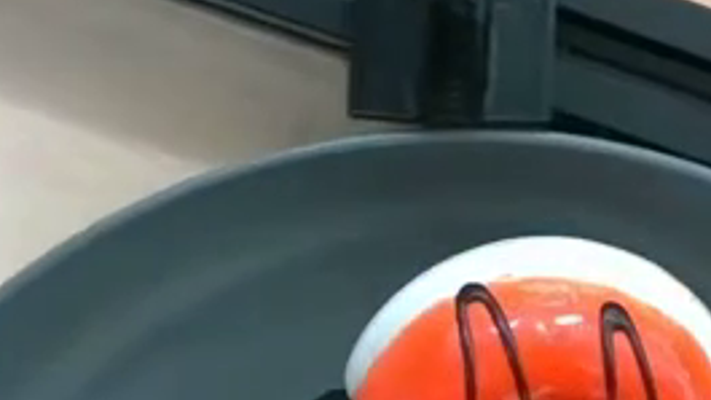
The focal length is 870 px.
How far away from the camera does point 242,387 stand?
0.13 m

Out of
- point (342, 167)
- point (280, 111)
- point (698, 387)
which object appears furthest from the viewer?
point (280, 111)

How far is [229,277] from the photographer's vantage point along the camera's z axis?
0.421ft

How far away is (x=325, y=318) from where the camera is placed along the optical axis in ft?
0.43

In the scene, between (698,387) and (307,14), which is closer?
(698,387)

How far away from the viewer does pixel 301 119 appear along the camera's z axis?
0.14 m

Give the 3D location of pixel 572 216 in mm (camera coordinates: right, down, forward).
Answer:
(30, 2, 119)

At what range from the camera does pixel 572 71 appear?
0.373 feet

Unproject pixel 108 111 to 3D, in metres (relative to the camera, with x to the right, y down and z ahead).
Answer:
(-0.036, -0.013, 0.139)

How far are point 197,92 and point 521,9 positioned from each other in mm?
54

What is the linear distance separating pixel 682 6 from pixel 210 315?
79 millimetres

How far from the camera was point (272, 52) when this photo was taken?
0.14 metres

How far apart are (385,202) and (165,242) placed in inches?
1.18

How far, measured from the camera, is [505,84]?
0.11 m

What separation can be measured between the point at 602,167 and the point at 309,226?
41mm

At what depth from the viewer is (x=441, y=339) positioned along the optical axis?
9.2 centimetres

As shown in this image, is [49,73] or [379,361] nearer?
[379,361]

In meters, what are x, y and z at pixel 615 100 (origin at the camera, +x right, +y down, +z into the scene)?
(0.035, -0.013, 0.114)

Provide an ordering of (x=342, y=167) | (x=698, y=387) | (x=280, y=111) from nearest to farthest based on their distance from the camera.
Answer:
(x=698, y=387)
(x=342, y=167)
(x=280, y=111)

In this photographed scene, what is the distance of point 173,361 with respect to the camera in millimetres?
132

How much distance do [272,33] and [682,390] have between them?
8.1cm

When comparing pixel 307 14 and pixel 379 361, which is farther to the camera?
pixel 307 14

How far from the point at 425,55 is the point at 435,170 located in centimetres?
1.5
